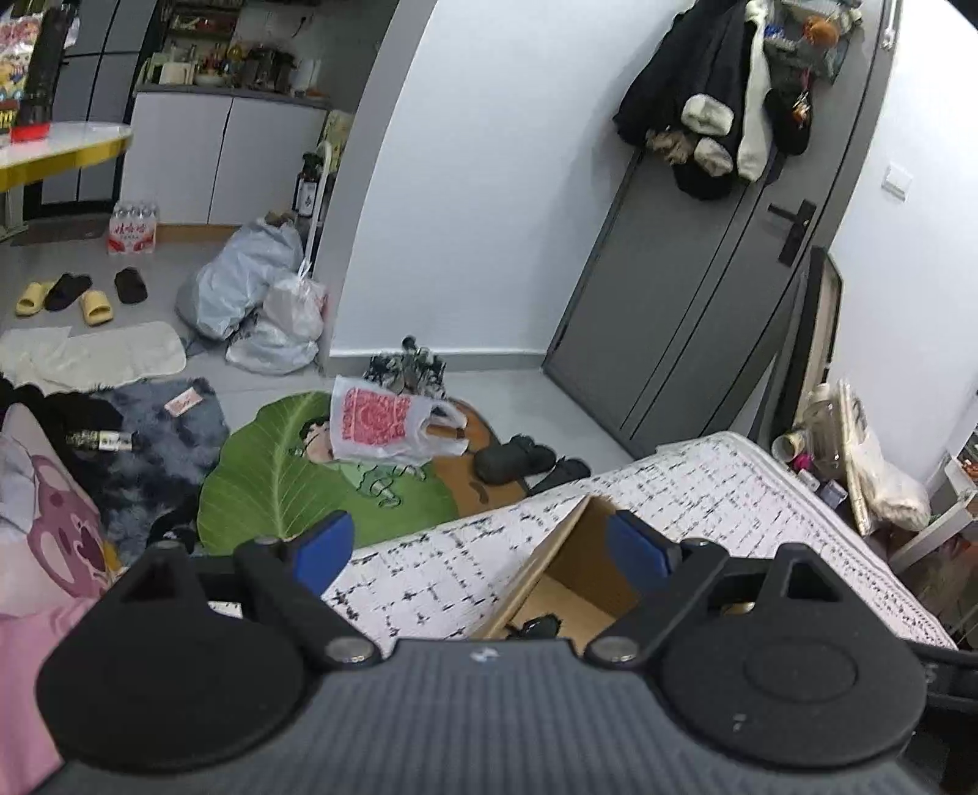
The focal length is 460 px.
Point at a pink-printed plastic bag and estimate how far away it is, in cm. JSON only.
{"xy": [379, 428], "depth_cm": 109.3}
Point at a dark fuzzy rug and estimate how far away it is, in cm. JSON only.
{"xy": [166, 428], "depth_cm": 88.1}
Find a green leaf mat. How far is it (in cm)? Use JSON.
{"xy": [268, 472], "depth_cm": 91.9}
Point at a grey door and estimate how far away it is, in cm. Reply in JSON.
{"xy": [703, 294], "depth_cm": 131.1}
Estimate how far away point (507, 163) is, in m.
1.198
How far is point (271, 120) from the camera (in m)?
1.662
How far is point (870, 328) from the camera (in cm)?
90.1
